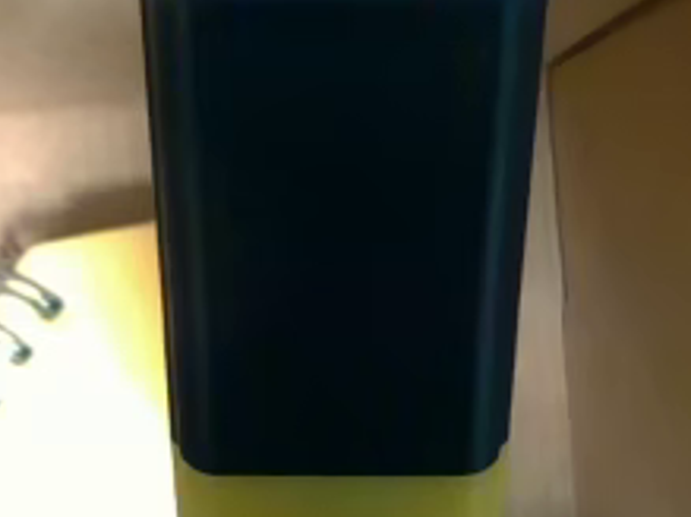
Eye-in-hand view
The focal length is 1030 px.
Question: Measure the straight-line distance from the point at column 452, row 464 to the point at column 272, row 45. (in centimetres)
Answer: roughly 3.1 centimetres

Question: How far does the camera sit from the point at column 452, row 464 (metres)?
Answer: roughly 0.070 metres

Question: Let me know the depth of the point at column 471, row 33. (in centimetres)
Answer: roughly 6.1 centimetres

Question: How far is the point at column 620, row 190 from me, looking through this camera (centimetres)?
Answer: roughly 15.2 centimetres

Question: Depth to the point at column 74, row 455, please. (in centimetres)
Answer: roughly 15.3 centimetres

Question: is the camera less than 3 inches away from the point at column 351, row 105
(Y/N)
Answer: Y

